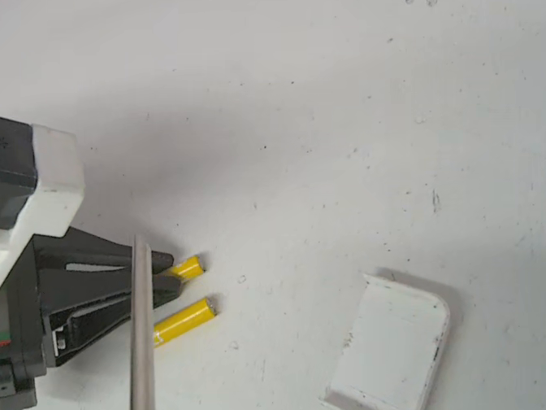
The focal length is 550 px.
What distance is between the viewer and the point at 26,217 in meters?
0.178

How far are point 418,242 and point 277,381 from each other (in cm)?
8.4

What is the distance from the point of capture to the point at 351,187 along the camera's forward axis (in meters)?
0.287

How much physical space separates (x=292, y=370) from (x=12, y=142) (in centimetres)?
15.1

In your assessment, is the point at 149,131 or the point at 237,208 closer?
the point at 237,208

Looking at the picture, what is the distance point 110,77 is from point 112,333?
20.5 centimetres

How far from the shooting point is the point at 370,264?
0.264 metres

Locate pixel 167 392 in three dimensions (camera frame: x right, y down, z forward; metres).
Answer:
(-0.053, 0.087, 0.268)

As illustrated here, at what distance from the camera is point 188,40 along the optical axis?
39.6 cm

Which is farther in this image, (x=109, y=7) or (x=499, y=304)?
(x=109, y=7)

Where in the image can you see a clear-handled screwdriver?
[140, 338]

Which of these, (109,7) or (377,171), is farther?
(109,7)

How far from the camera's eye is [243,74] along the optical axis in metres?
0.354

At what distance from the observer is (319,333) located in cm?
25.7

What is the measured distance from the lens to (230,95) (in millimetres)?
351

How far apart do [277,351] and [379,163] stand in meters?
0.099

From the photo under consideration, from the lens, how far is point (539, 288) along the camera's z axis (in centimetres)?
23.8

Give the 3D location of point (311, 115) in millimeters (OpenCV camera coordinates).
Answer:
(18, -47, 317)
